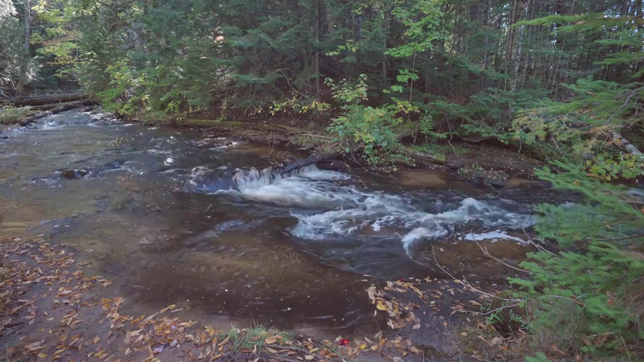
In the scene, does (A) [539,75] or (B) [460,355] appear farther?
(A) [539,75]

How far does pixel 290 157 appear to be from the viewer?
11344 mm

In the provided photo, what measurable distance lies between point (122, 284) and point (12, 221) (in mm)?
3865

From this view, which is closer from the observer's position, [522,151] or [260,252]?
[260,252]

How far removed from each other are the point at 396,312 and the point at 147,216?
5.84 m

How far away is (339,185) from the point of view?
32.5 feet

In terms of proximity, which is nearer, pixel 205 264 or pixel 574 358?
pixel 574 358

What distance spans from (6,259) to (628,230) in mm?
8105

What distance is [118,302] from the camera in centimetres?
454

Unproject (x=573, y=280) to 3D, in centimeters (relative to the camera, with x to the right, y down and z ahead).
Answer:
(207, 82, 272)

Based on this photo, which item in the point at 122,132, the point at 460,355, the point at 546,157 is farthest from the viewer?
the point at 122,132

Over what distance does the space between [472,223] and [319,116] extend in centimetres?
880

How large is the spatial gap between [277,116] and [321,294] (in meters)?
12.1

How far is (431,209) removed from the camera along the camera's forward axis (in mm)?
8281

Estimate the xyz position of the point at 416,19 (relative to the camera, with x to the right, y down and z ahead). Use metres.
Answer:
(3.77, -6.44, 13.22)

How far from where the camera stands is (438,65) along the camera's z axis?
12148 mm

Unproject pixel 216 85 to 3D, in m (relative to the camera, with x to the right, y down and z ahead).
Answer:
(-5.20, -4.70, 16.25)

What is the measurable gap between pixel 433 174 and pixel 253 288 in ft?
24.6

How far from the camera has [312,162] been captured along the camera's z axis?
11.2 meters

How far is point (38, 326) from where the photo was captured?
401cm

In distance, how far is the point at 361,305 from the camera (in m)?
4.68

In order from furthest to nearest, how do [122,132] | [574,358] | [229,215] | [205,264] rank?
1. [122,132]
2. [229,215]
3. [205,264]
4. [574,358]

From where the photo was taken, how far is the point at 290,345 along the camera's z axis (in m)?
3.73
